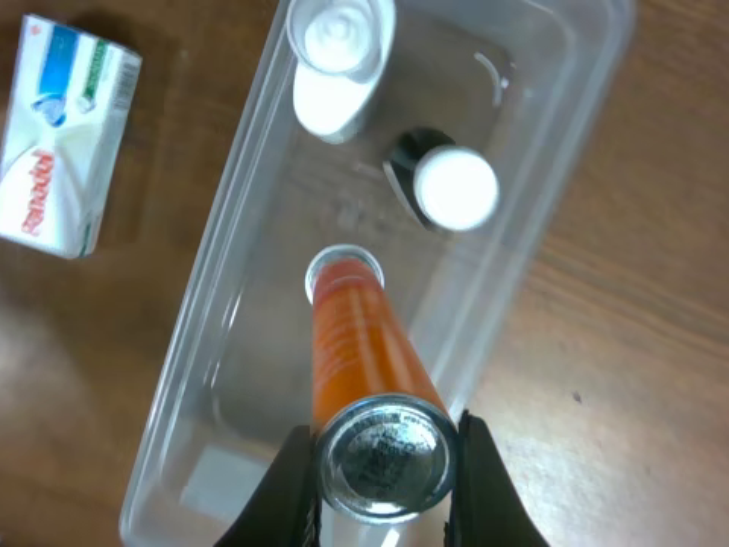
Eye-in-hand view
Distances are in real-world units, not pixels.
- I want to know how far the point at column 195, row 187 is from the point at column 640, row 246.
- 0.283 metres
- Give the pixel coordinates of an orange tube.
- column 356, row 342
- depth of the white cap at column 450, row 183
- 0.187 metres
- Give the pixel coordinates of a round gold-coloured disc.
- not found
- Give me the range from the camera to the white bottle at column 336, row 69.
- 0.166 metres
